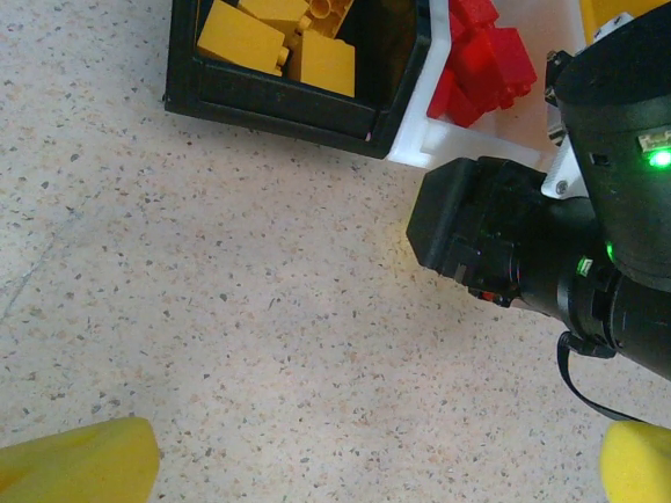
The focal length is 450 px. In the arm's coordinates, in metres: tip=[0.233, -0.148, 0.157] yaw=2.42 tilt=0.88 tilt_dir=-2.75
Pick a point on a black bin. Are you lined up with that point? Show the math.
Black bin: at (387, 31)
Going straight down, the gripper lands at: (237, 423)
Error right in the picture ≈ 0.054 m
Error up in the picture ≈ 0.214 m
Picture right, in the arm's axes = (cos(yaw), sin(yaw)) = (cos(2.42), sin(2.42)) = (-0.751, 0.661)
Picture up, in the arm's axes = (-sin(yaw), cos(yaw)) = (-0.661, -0.751)
Move = error right × picture right + error up × picture up = 0.054 × (-0.751, 0.661) + 0.214 × (-0.661, -0.751) = (-0.182, -0.125) m
Goal = tip + move = (0.233, -0.148) + (-0.182, -0.125) = (0.051, -0.273) m
Distance to move = √((-0.182)² + (-0.125)²) = 0.221 m
Lined up (within 0.02 m)? 0.221 ≥ 0.02, so no
